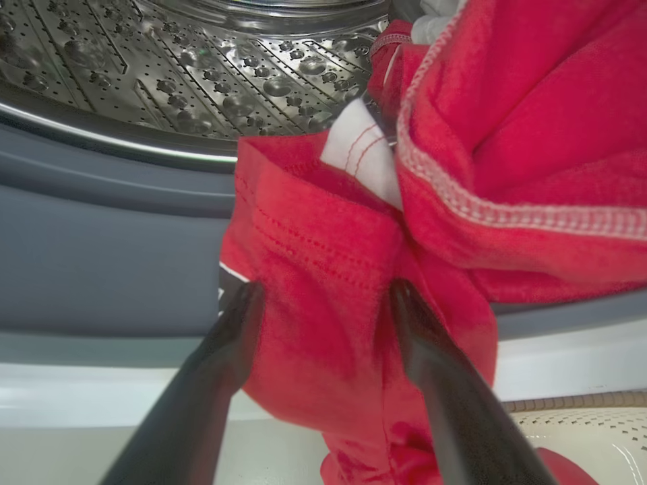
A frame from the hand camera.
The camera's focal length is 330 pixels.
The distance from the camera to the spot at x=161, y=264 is 12.8cm.
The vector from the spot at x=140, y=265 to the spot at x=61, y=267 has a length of 2.5cm.
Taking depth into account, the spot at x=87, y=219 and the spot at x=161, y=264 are 3.2cm apart.
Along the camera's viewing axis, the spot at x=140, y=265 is 12.4cm out.
